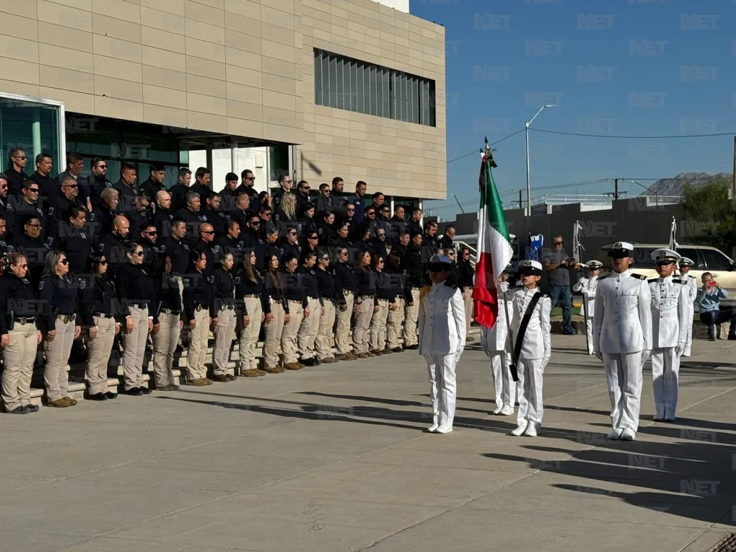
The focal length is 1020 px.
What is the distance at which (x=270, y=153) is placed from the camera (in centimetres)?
3016

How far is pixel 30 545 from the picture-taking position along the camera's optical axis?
6.72 metres

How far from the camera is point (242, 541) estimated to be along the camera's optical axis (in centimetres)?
671

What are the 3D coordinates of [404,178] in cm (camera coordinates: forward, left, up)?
(3987, -141, 381)

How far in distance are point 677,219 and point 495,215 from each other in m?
41.1

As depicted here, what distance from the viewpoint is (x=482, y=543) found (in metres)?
6.61

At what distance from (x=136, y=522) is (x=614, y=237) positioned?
48996mm

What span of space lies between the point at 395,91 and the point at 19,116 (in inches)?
965

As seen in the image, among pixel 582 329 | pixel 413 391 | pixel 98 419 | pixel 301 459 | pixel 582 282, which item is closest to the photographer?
pixel 301 459

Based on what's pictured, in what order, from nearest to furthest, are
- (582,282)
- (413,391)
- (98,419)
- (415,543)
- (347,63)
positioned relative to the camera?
(415,543) < (98,419) < (413,391) < (582,282) < (347,63)

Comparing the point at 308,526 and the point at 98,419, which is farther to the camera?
the point at 98,419

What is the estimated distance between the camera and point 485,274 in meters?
11.8

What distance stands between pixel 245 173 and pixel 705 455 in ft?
33.7

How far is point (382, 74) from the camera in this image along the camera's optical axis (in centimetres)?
3887

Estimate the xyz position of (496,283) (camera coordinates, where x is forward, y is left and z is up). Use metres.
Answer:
(11.80, -1.49, -0.08)

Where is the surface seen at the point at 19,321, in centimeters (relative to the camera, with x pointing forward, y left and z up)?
(1248, 425, -55)

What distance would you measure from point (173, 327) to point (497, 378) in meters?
4.95

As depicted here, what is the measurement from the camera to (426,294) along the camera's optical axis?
11.7 m

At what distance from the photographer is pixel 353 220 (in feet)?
67.0

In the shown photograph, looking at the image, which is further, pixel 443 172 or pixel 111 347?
pixel 443 172

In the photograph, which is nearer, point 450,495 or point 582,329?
point 450,495

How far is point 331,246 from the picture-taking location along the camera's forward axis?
62.0ft

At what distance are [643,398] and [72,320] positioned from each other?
7637mm
